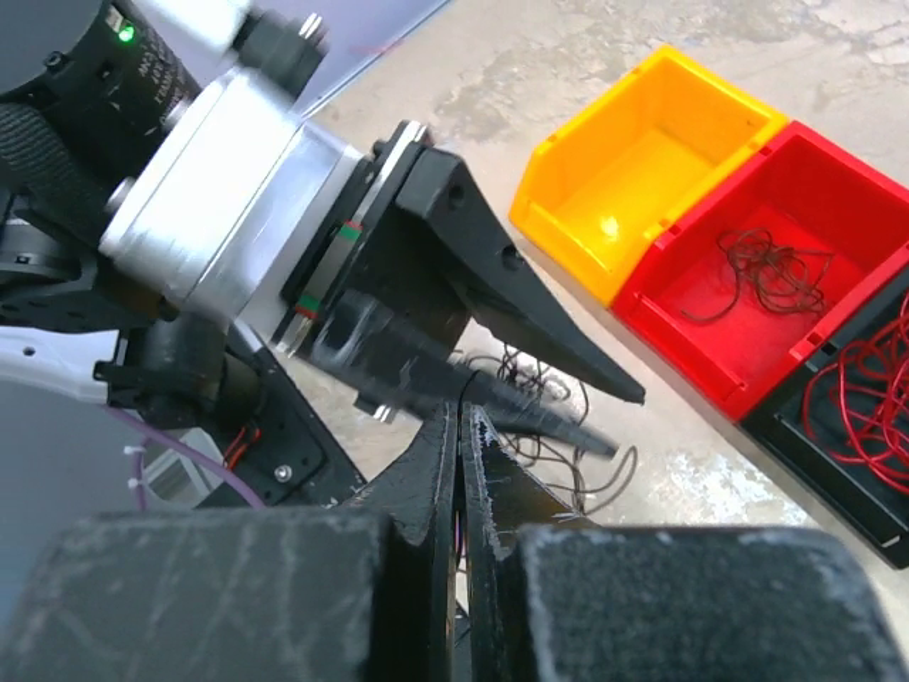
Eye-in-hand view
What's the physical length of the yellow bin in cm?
18.1 cm
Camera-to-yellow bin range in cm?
49.4 cm
